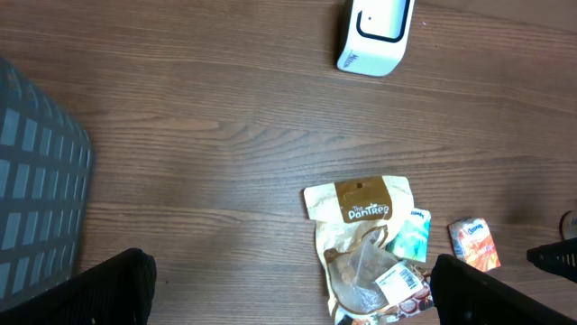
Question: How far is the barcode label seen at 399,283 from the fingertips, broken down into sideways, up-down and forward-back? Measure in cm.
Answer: 14.0 cm right, then 22.6 cm down, then 19.4 cm forward

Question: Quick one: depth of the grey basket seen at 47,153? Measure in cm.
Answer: ~25.4 cm

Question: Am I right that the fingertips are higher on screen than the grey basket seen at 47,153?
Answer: no

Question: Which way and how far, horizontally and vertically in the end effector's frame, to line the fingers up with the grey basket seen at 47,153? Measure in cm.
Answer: 21.3 cm left, then 3.1 cm down

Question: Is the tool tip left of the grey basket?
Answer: no

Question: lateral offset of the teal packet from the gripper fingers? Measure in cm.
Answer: 16.8 cm right

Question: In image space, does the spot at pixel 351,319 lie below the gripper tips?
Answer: yes

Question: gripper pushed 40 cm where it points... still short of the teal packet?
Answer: no

